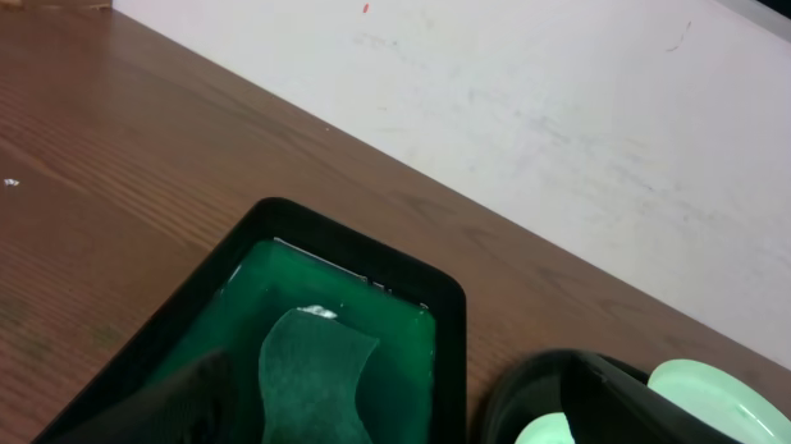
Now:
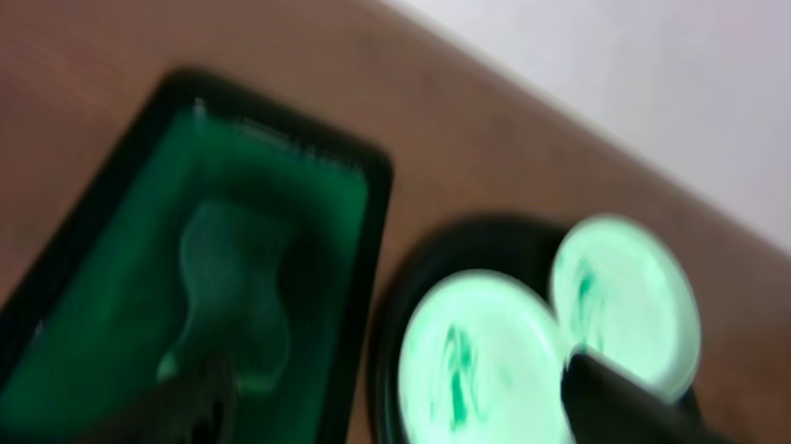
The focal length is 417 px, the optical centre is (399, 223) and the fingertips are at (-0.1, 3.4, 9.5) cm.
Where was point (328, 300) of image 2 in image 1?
[410, 431]
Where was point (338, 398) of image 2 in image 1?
out of view
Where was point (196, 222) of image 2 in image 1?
[277, 327]
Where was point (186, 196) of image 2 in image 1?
[262, 314]
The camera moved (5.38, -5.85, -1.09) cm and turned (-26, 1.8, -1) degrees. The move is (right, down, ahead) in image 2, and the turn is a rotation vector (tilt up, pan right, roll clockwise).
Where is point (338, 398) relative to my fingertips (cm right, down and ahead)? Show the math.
Same point in image 1: out of view, so can't triangulate
Estimated depth ≈ 28.0 cm
Right of the camera = (x − centre x) × depth ÷ focal length = (338 − 399) × 28.0 ÷ 417 = -4.1 cm
Down from the camera = (y − centre y) × depth ÷ focal length = (398 − 223) × 28.0 ÷ 417 = 11.8 cm
From the fingertips = (right, down, depth) − fingertips = (-4.1, 11.8, 28.0) − (-0.1, 3.4, 9.5) = (-4.0, 8.4, 18.5) cm
Is that point where the fingertips would close? no
